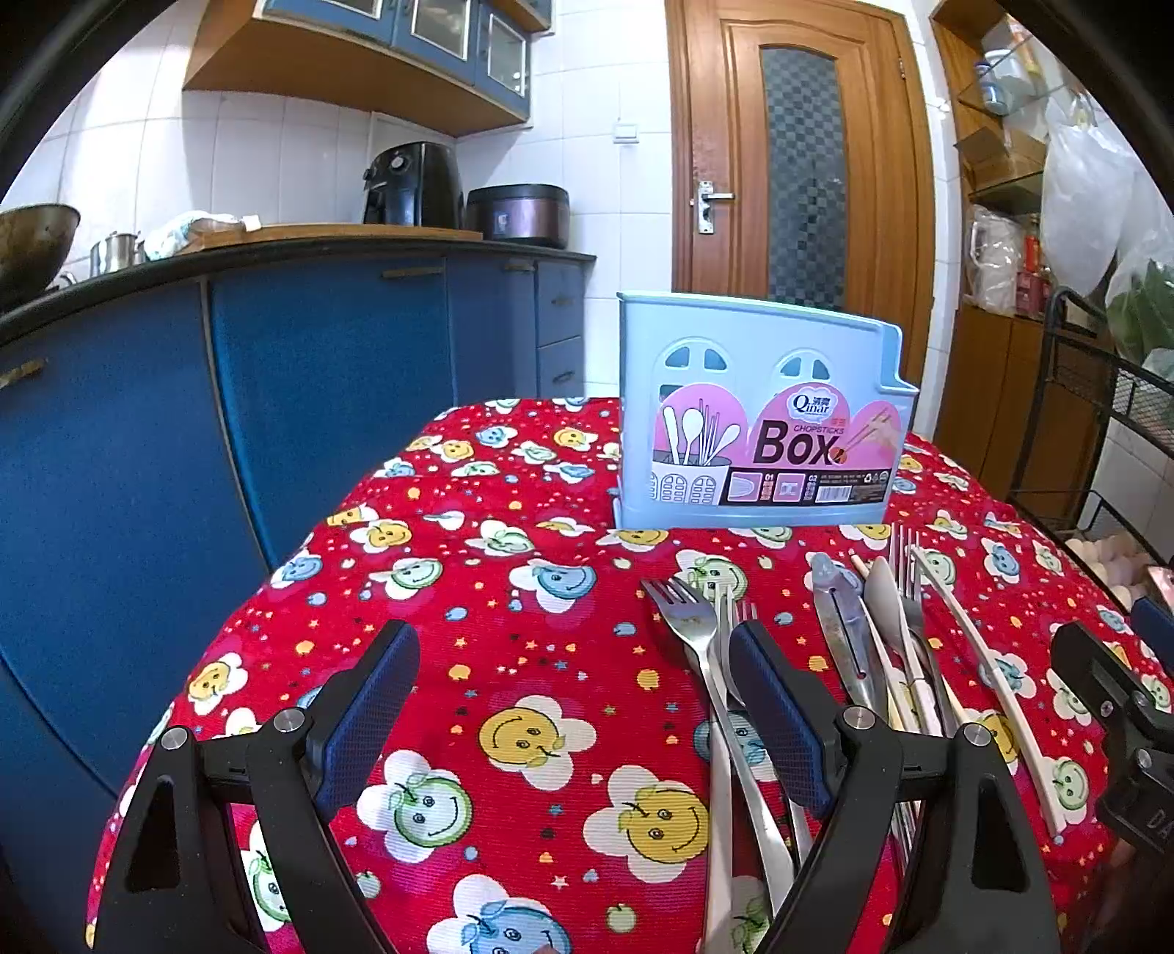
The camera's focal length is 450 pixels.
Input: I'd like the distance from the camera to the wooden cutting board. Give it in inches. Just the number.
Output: 14.1
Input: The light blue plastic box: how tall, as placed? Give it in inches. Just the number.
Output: 5.0
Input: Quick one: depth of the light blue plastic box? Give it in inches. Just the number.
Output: 8.1
